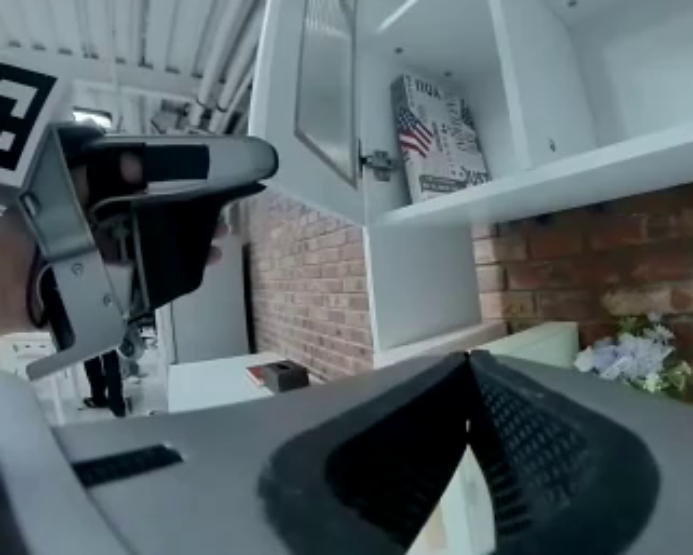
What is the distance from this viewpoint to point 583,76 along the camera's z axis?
34.2cm

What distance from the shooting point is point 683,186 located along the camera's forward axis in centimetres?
28.6

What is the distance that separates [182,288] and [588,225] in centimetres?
55.2

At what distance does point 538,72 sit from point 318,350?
136.0cm

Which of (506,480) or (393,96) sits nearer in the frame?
(506,480)

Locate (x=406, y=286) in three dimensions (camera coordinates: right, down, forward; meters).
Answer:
(0.093, 0.015, 0.523)

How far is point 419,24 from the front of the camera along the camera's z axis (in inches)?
15.96

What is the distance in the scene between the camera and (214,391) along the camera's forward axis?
139.7 centimetres

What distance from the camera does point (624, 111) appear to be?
0.301 meters

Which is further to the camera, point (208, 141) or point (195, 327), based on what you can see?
point (195, 327)

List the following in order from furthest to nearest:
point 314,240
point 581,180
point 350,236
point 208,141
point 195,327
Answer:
point 195,327 → point 314,240 → point 350,236 → point 581,180 → point 208,141

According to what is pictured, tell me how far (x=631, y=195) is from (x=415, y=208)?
1.149 feet

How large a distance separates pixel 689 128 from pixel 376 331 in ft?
1.484

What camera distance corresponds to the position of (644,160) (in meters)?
0.169

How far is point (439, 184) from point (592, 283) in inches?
12.43

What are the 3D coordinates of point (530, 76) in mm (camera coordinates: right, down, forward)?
(179, -205, 254)

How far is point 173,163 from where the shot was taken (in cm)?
17.3

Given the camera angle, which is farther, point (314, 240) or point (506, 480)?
point (314, 240)

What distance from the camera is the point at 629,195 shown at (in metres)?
0.364

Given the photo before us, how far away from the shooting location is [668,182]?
25.8 centimetres

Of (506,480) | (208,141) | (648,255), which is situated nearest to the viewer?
(506,480)

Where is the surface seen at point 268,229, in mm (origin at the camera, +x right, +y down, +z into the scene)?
(-462, -266, 2023)

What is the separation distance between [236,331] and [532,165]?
2.341 m
